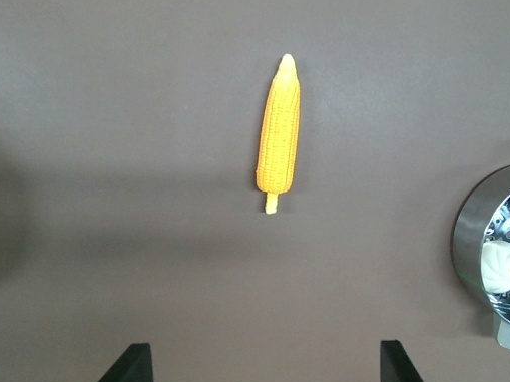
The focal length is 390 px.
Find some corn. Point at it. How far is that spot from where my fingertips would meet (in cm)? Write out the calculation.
Where the fingertips would meet: at (267, 346), depth ≈ 16.4 cm
Corn: at (281, 125), depth ≈ 50.1 cm
Forward = object depth − fingertip depth = 50.1 − 16.4 = 33.7 cm
Right of the fingertips ≈ -0.5 cm
Down from the fingertips ≈ -16.2 cm
Distance = √(forward² + right² + down²) = √(33.7² + (-0.5)² + (-16.2)²) = 37.4 cm
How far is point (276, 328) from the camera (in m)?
0.598
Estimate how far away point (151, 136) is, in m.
0.530
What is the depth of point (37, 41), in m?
0.497
